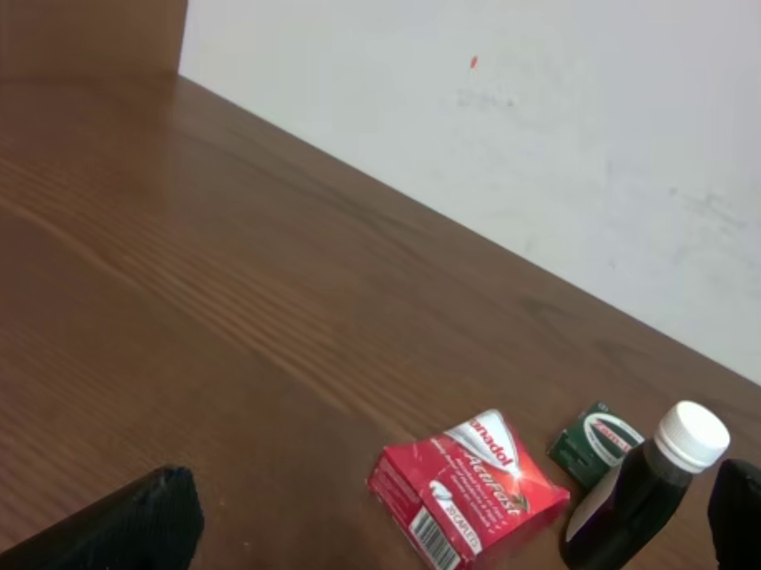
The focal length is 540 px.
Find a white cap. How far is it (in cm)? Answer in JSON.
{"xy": [692, 437], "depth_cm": 25.6}
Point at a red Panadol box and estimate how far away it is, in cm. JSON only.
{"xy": [459, 482], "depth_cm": 27.2}
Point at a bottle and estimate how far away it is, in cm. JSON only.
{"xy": [625, 509], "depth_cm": 27.5}
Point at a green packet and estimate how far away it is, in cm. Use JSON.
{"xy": [592, 446], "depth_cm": 35.6}
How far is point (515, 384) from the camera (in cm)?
42.5
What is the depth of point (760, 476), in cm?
8.4
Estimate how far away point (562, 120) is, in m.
0.559
